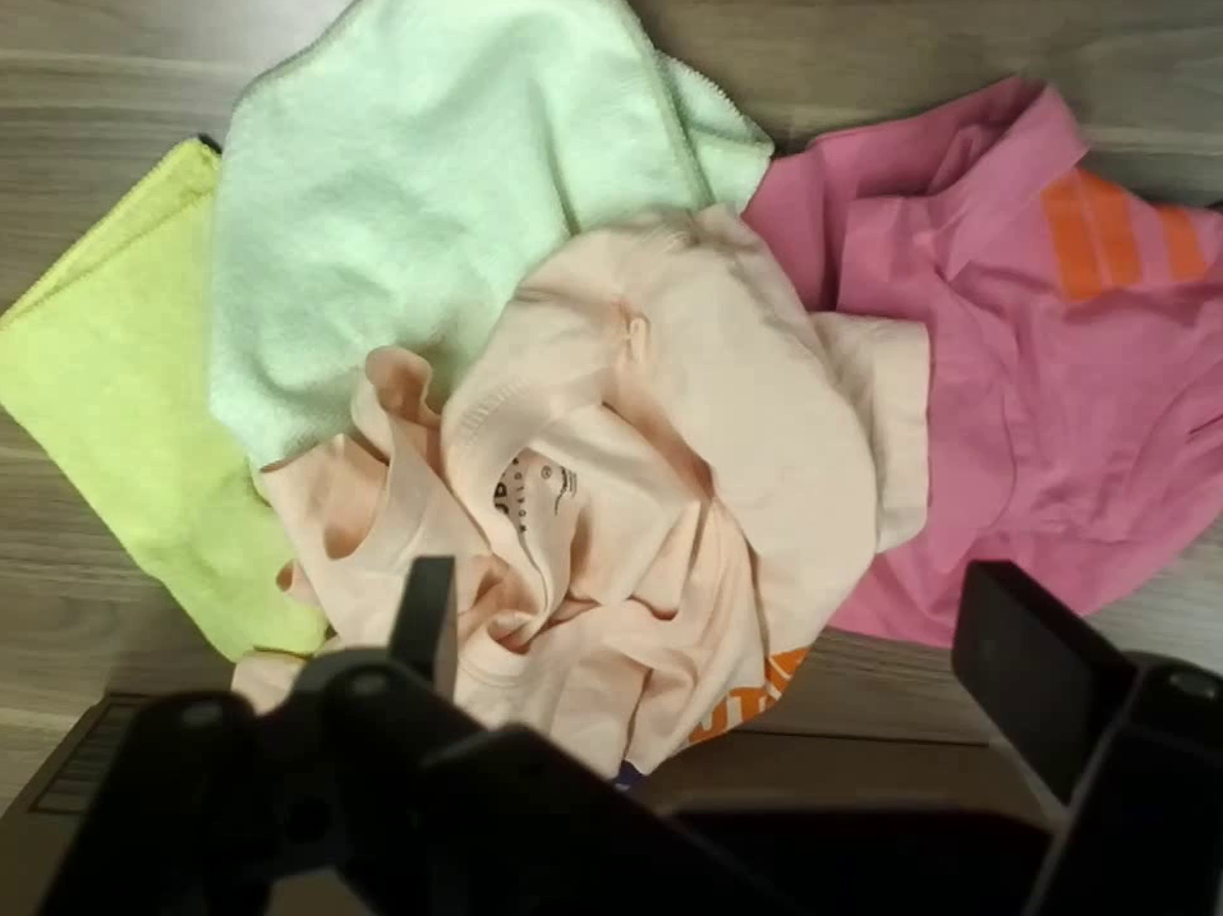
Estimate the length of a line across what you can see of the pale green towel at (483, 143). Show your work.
Real size ≈ 18.8 cm
Endpoints: (207, 314), (651, 41)
Size in pixels = √((651 − 207)² + (314 − 41)²) = 521 px
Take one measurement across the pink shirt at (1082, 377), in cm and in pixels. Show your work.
Real size ≈ 21.5 cm
Endpoints: (1021, 81), (1127, 593)
Size in pixels = √((1127 − 1021)² + (593 − 81)²) = 523 px
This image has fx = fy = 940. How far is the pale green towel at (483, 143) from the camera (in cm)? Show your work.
Distance from the camera = focal length × real size ÷ size in pixels = 940 × 18.8 ÷ 521 = 33.9 cm
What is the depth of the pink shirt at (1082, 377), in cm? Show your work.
Distance from the camera = focal length × real size ÷ size in pixels = 940 × 21.5 ÷ 523 = 38.6 cm
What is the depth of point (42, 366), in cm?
41.4
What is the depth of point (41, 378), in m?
0.416
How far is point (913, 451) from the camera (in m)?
0.355
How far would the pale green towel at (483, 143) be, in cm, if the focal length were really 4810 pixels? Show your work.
Distance from the camera = focal length × real size ÷ size in pixels = 4810 × 18.8 ÷ 521 = 173.6 cm
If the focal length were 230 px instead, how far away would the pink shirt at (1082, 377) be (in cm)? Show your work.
Distance from the camera = focal length × real size ÷ size in pixels = 230 × 21.5 ÷ 523 = 9.5 cm
